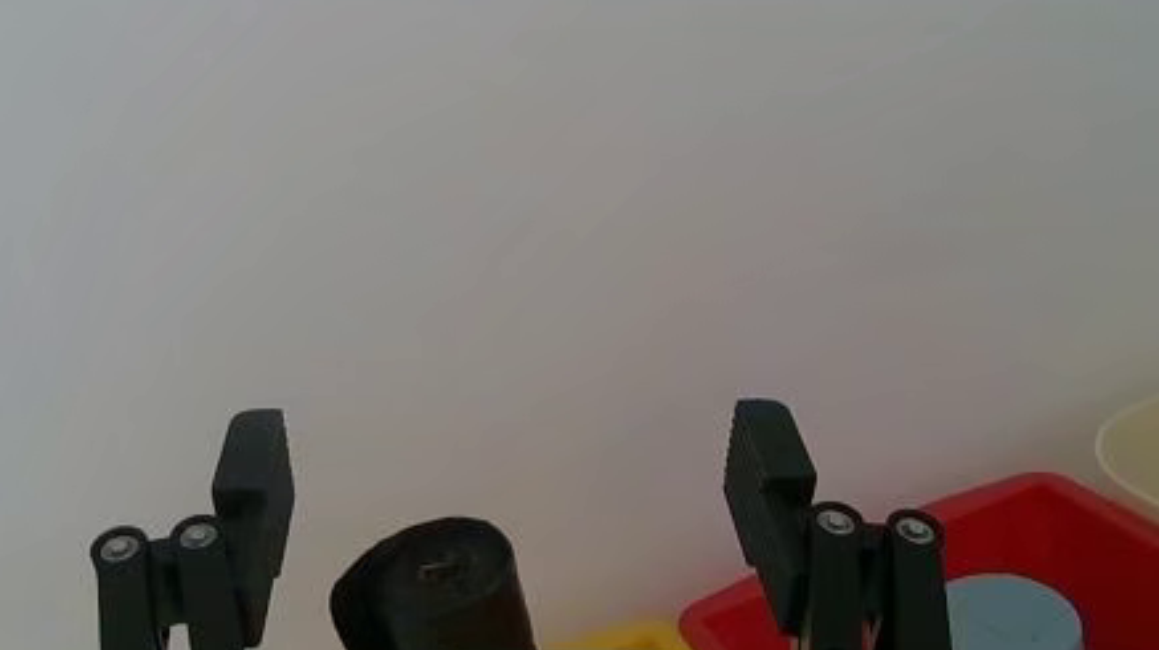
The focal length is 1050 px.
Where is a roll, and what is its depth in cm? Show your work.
Location: (433, 595)
Edges: (329, 608), (518, 582)
Size in the image = sqrt((518 - 329)^2 + (608 - 582)^2) = 191 px
Actual size: about 5.7 cm
Distance from the camera = focal length * actual size / size in the image = 1050 * 5.7 / 191 = 31.3 cm
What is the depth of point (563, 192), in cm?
39.3
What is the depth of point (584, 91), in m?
0.384
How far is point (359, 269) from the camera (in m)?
0.378
